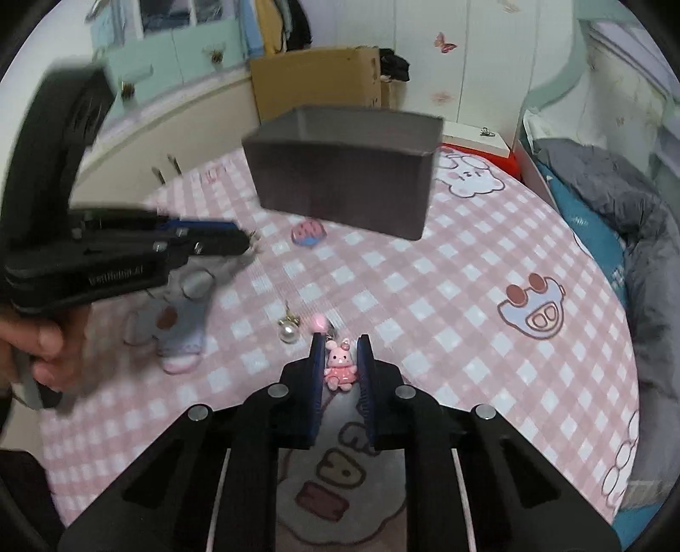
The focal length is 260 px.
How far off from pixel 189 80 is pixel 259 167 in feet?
2.941

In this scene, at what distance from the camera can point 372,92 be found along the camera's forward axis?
82.4 cm

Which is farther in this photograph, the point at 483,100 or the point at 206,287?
the point at 483,100

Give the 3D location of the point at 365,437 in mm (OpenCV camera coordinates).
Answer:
(12, 75, 106)

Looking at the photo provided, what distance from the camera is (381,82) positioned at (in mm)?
975

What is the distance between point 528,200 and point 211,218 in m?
0.310

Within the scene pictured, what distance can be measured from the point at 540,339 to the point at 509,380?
0.125ft

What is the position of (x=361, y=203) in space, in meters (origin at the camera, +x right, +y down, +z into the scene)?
(0.015, -0.051, 0.176)

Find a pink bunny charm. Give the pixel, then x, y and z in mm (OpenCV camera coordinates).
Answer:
[339,366], at (0, 45, 127)

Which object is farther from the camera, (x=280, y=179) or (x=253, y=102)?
(x=253, y=102)

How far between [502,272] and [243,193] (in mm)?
241

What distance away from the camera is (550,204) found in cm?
75.1

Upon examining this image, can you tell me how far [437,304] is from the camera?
149mm

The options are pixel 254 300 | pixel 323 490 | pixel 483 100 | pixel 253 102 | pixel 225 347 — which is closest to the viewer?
pixel 323 490

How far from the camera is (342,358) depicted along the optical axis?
0.129m

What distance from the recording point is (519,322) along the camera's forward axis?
134 mm

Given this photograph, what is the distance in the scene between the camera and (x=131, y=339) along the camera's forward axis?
145 millimetres

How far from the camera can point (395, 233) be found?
0.606ft
